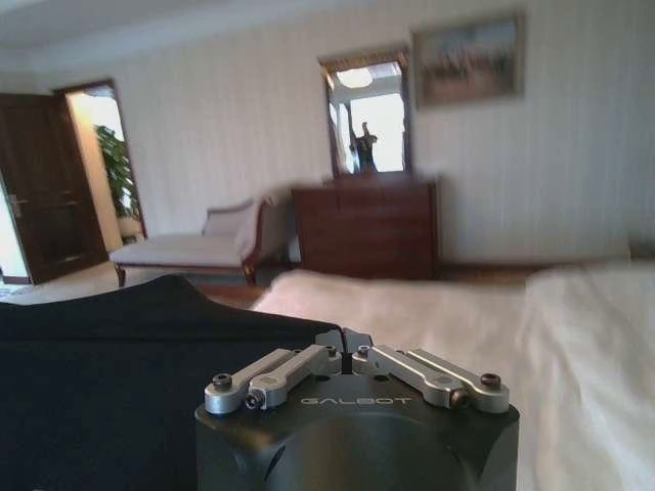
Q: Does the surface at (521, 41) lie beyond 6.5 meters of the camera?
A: no
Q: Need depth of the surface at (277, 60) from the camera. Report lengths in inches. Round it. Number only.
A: 140
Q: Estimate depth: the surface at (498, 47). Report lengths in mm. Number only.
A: 2969
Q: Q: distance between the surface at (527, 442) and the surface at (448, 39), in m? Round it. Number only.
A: 3.08
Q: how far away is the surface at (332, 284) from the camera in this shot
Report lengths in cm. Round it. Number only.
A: 170
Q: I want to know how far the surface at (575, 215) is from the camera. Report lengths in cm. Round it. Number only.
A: 311
